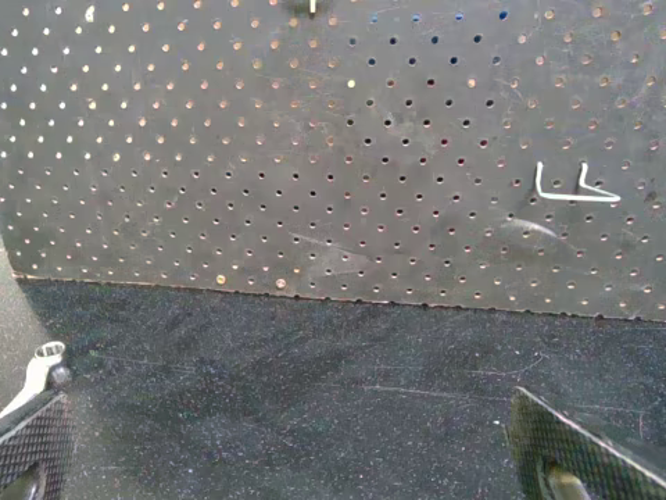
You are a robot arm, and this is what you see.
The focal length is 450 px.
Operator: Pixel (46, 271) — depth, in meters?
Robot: 0.386
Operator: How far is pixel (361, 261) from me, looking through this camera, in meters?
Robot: 0.360
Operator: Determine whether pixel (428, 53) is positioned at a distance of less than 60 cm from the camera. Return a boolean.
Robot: true
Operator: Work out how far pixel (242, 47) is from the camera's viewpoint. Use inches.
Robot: 11.8
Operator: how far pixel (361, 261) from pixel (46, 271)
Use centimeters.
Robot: 28.7
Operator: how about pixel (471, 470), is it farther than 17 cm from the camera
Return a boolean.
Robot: true
